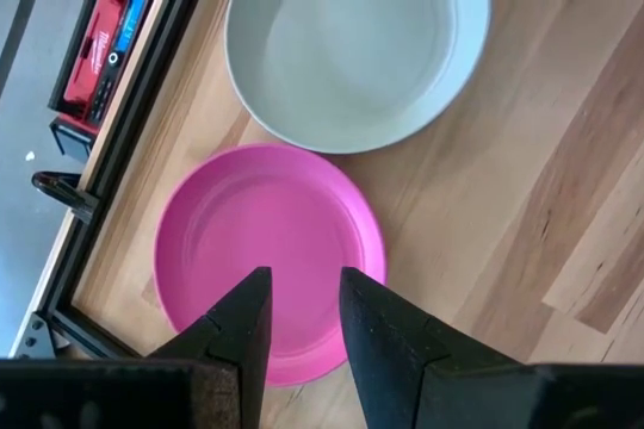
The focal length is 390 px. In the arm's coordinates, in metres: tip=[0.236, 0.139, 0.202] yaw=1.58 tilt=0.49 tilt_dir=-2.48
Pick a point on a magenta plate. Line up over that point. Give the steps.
Magenta plate: at (268, 209)
Where the gripper would land: (368, 250)
Offset right in the image: about -0.085 m
Offset up in the image: about 0.034 m
Image right, in the arm's axes = (cos(yaw), sin(yaw)) = (cos(1.58), sin(1.58)) = (-0.009, 1.000)
Image up, in the arm's axes = (-sin(yaw), cos(yaw)) = (-1.000, -0.009)
Move = offset right * image right + offset up * image up = -0.085 * (-0.009, 1.000) + 0.034 * (-1.000, -0.009) = (-0.033, -0.085) m
Target = tip + move = (0.236, 0.139) + (-0.033, -0.085) = (0.203, 0.054) m
Distance to move = sqrt((-0.033)^2 + (-0.085)^2) = 0.091 m
Lined up before moving (within 0.02 m)? 0.091 >= 0.02, so no
